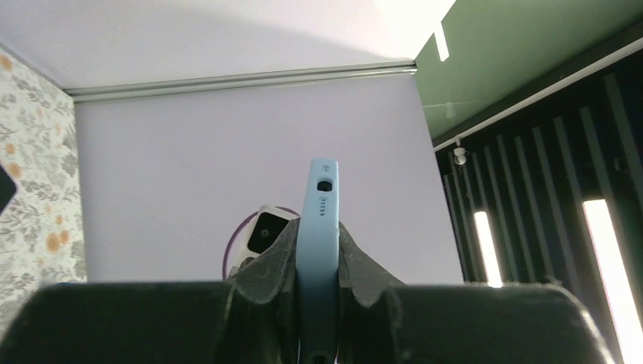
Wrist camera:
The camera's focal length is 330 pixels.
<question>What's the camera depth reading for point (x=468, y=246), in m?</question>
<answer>2.70 meters</answer>
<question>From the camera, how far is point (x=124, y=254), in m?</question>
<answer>0.80 meters</answer>
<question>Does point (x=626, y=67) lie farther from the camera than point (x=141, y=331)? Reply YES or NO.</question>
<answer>YES</answer>
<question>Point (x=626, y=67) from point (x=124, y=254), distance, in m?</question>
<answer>2.08 meters</answer>
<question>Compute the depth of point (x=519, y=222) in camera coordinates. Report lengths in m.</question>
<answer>2.15 meters</answer>
